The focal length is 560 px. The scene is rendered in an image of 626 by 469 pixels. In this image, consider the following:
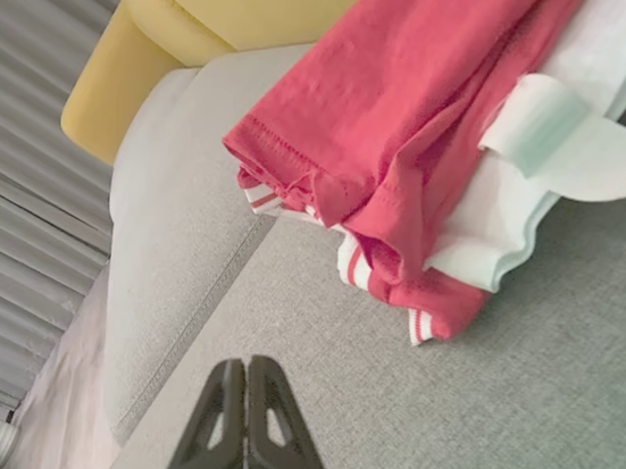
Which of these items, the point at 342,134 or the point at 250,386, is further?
the point at 342,134

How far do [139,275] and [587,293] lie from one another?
64.8 cm

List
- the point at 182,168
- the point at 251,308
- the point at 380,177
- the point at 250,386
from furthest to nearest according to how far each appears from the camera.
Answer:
1. the point at 182,168
2. the point at 251,308
3. the point at 380,177
4. the point at 250,386

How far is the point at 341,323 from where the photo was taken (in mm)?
250

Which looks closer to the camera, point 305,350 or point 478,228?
point 478,228

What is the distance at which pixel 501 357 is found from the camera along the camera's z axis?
17.7 cm

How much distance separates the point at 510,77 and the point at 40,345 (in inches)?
158.94

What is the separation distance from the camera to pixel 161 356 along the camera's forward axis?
0.59 m

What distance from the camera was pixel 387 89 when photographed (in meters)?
0.23

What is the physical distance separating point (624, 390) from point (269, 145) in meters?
0.16

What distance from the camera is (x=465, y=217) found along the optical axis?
19.3cm

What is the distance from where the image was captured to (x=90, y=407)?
204.9 centimetres

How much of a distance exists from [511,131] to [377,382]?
0.315ft

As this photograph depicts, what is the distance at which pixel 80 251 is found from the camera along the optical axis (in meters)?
3.58

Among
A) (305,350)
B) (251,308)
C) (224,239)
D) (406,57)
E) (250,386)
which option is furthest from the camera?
(224,239)

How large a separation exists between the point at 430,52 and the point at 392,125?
1.29 inches

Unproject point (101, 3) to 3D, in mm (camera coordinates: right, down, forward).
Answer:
(-1210, -1309, 3302)

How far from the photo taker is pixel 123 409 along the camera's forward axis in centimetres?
60.4

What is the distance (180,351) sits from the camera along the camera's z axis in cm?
58.8

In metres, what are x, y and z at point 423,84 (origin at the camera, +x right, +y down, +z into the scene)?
(0.036, -0.050, 0.207)

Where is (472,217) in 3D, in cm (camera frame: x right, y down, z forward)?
(5.0, -0.5, 19.1)

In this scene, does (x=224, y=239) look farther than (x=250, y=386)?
Yes

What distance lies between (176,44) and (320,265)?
1945mm
